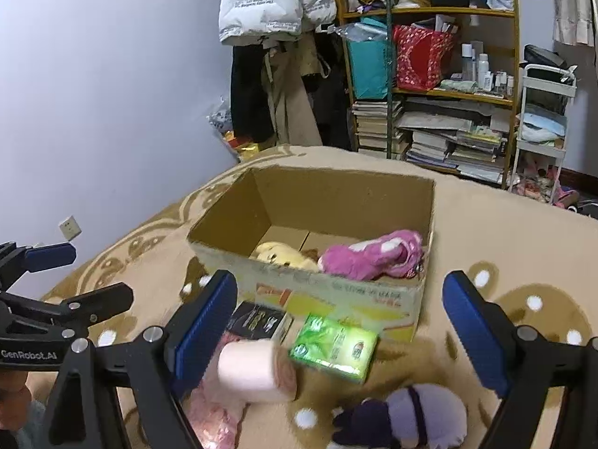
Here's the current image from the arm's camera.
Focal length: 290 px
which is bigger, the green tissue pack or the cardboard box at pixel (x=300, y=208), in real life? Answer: cardboard box
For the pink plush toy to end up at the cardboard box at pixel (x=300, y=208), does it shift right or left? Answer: left
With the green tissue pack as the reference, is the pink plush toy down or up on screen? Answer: up
